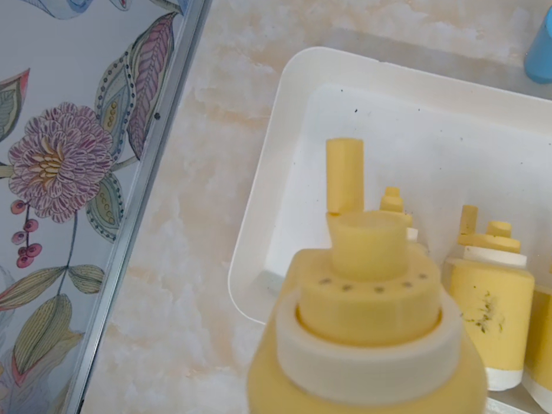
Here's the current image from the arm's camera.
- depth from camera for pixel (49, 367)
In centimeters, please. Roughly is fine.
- 42 cm
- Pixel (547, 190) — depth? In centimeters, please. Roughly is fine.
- 25 cm
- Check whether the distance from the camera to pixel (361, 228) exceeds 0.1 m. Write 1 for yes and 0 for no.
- 0
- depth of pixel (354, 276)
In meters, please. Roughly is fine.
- 0.07 m
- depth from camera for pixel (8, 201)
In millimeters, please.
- 346 mm
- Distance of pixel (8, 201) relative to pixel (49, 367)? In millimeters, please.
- 159 mm
